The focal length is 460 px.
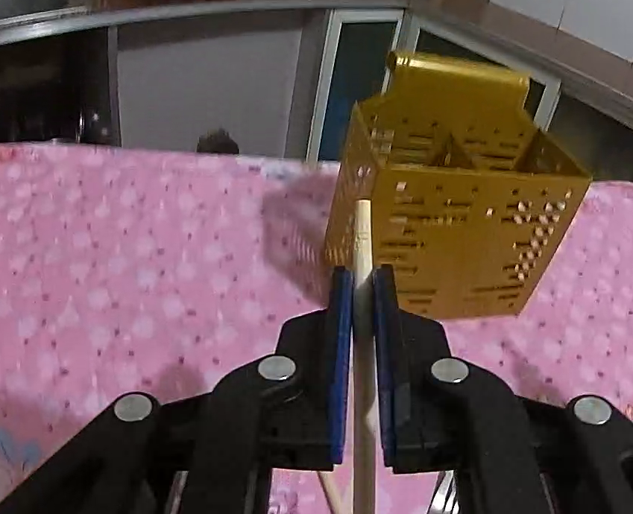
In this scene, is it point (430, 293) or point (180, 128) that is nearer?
point (430, 293)

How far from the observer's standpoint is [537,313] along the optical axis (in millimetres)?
342

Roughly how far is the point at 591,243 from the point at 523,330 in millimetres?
175

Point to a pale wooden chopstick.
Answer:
[363,236]

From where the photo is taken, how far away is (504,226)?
273 millimetres

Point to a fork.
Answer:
(440,512)

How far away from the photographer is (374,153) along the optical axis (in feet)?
0.781

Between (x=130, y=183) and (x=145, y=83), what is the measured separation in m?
0.702

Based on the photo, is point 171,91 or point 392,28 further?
point 392,28

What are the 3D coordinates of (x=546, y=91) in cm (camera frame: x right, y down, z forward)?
(59.0, -40.8, 102.1)

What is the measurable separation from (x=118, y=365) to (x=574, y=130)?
3.851ft

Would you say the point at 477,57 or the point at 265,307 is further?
the point at 477,57

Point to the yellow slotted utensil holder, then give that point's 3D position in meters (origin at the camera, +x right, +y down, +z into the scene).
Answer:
(458,214), at (0.083, -0.023, 0.260)

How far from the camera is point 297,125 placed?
1.366 m

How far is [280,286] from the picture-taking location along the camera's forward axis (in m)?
0.330

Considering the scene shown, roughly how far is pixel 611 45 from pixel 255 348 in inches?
65.08

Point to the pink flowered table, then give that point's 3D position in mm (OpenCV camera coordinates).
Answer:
(63, 275), at (-182, 21, 298)

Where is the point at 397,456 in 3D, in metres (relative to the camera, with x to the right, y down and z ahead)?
(0.012, 0.033, 0.069)

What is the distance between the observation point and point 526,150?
0.318 meters

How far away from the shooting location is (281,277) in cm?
33.7

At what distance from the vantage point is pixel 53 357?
0.817ft
